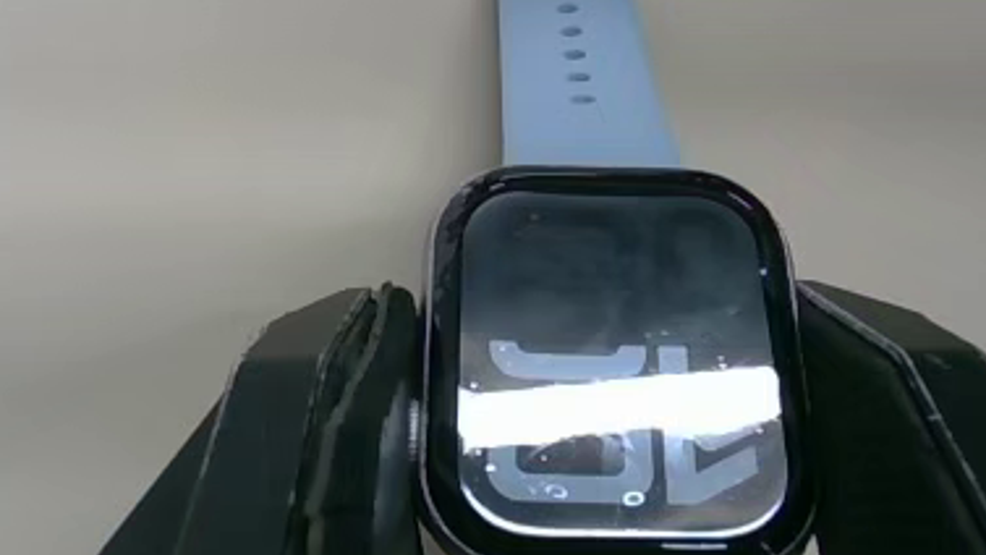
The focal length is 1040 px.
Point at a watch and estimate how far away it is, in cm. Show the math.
Position in the image: (613, 477)
Opposite edges: (427, 365), (799, 365)
Span in pixels = 799 − 427 = 372 px
Real span ≈ 3.2 cm
Depth = focal length × real span ÷ span in pixels = 1040 × 3.2 ÷ 372 = 8.9 cm
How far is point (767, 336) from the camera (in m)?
0.09
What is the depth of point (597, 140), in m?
0.12
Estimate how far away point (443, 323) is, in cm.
9.0
